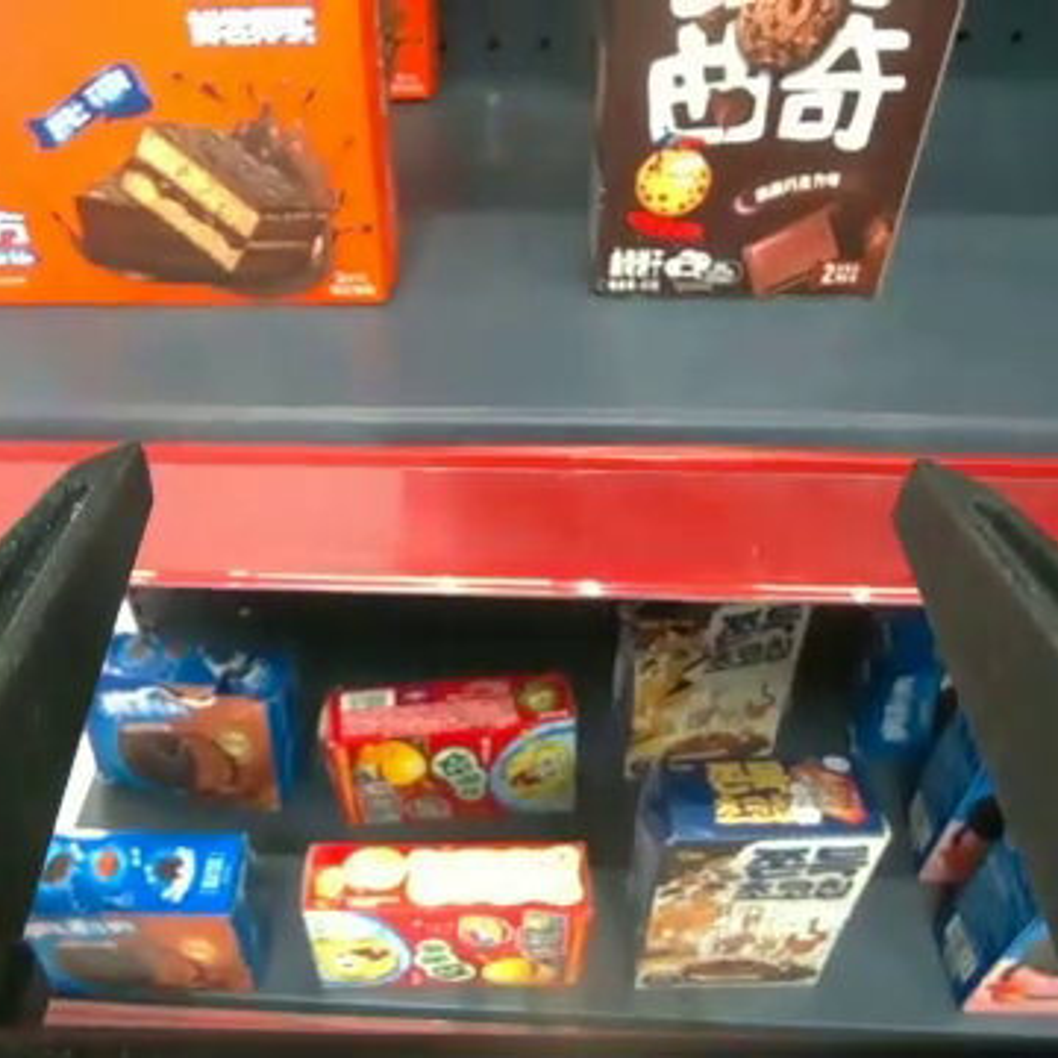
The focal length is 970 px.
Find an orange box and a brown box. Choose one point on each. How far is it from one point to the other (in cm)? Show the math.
Orange box: at (83, 151), depth ≈ 27.8 cm
Brown box: at (762, 92), depth ≈ 26.4 cm
Gap in the image plane ≈ 19.2 cm
Depth gap = 27.8 - 26.4 = 1.4 cm
Distance = √(gap in the image plane² + depth gap²) = √(19.2² + 1.4²) = 19.3 cm
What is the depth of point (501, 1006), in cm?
54.0
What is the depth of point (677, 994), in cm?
55.2
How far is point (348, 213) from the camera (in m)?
0.286
